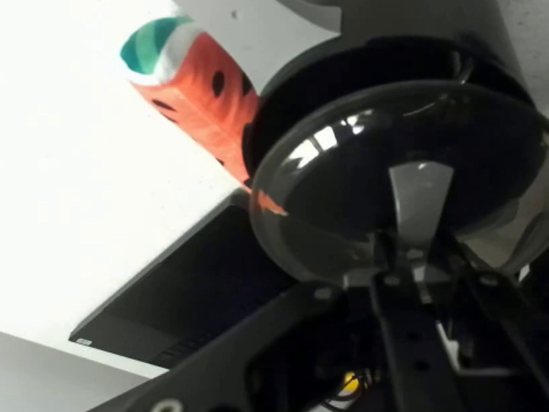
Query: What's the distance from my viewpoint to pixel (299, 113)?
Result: ~16.1 centimetres
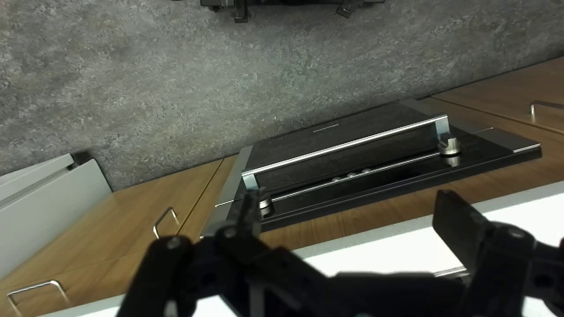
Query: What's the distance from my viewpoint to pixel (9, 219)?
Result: ~88.8 centimetres
